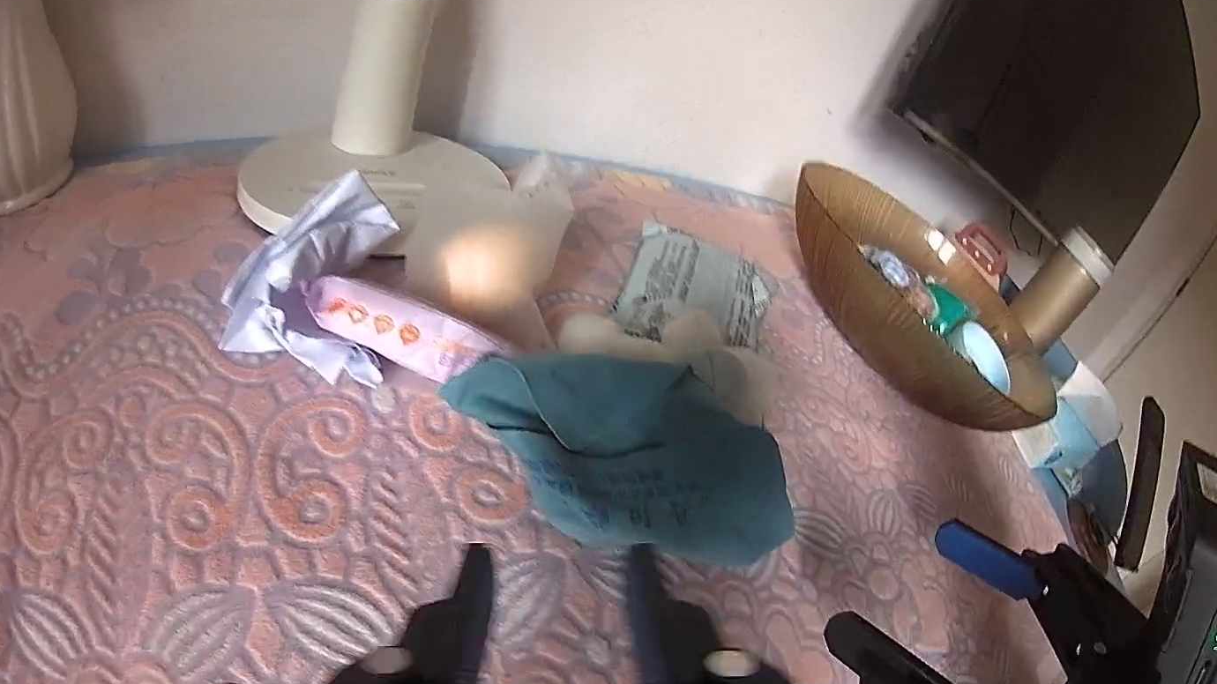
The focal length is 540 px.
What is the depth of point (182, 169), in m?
0.248
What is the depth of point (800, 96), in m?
0.398
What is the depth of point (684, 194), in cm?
40.4
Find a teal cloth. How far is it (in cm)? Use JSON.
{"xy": [631, 454], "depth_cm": 16.9}
